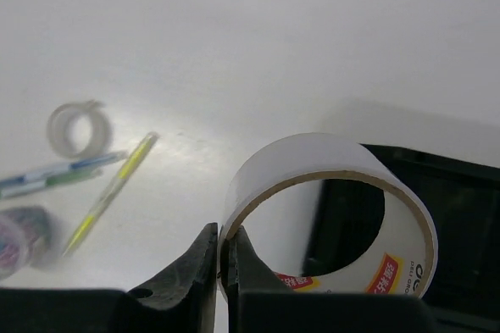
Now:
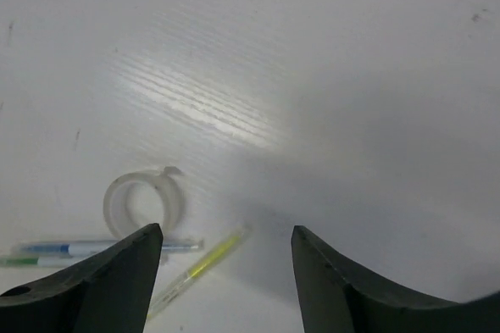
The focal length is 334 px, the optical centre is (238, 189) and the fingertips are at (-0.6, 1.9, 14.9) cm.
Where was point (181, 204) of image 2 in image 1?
[105, 125]
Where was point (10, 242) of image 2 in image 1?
out of view
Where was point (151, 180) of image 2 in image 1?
[81, 108]
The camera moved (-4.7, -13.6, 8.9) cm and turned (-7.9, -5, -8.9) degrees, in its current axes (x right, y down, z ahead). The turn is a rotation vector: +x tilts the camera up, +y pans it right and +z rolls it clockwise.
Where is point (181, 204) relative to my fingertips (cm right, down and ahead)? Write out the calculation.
In image 1: (105, 125)
Lens distortion: small
With the camera's turn undone = (105, 125) rotated by (7.9, 5, 8.9) degrees = (148, 60)
Parallax in y = 60 - 204 = -144 px
Pixels from centre = 60 - 189 = -129 px
Depth = (focal length * move down - pixels from centre * move ahead) / parallax = (334 * (-13.6) - (-129) * 8.9) / (-144) = (-4542.4 - (-1148.1)) / (-144) = -3394.3 / (-144) = 23.6 cm
Right of the camera = (x - centre x) * depth / focal length = (181 - 238) * 23.6 / 334 = -4.0 cm
Down from the camera = (y - centre y) * depth / focal length = (204 - 189) * 23.6 / 334 = 1.1 cm
Offset = (right, down, depth) - fingertips = (-4.0, 1.1, 23.6) - (-0.6, 1.9, 14.9) = (-3.4, -0.8, 8.7) cm
If I closed now, would that point be between the fingertips? no
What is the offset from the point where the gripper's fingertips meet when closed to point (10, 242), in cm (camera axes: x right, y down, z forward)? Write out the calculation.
In image 1: out of view, so can't triangulate
Depth by eye ~ 26.5 cm
Right of the camera ~ -18.3 cm
Down from the camera ~ 4.3 cm
Offset = (right, down, depth) - fingertips = (-18.3, 4.3, 26.5) - (-0.6, 1.9, 14.9) = (-17.7, 2.4, 11.6) cm
If I closed now, would that point be between the fingertips? no
